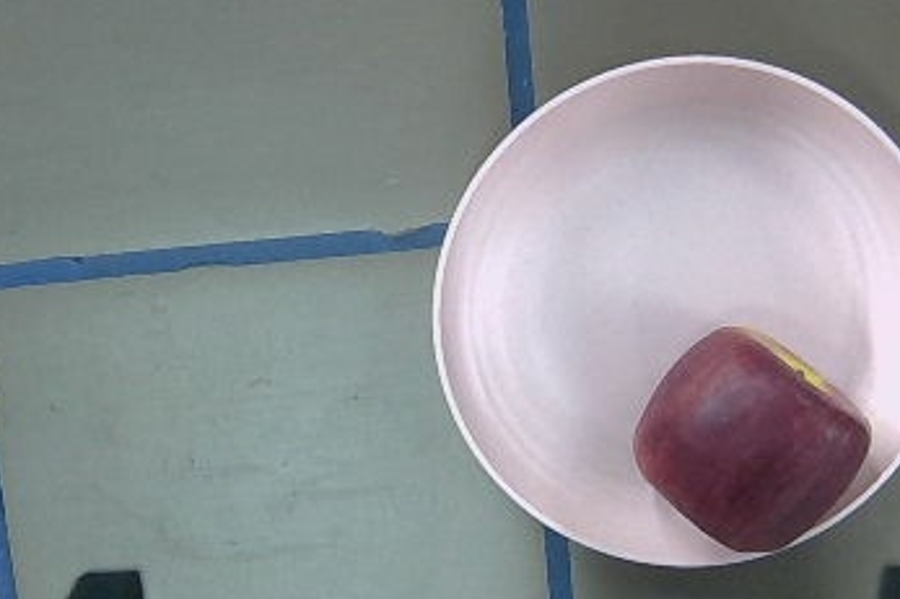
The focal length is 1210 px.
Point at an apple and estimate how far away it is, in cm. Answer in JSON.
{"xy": [748, 442], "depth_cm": 41.2}
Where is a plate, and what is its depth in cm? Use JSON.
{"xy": [605, 286], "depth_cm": 47.9}
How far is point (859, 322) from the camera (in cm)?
47.4
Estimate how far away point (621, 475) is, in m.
0.49
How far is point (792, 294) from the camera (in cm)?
47.6
